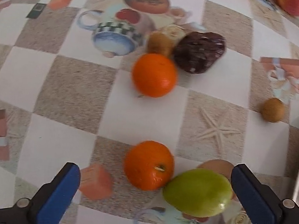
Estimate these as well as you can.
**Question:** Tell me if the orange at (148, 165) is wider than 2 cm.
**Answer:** yep

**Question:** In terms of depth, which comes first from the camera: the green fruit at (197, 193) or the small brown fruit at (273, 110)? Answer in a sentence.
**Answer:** In the comparison between the green fruit at (197, 193) and the small brown fruit at (273, 110), the closer to the camera is the green fruit.

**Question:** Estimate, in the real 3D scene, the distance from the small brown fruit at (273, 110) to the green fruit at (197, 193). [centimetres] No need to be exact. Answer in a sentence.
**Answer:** Between the small brown fruit at (273, 110) and the green fruit at (197, 193), the distance is 11 cm.

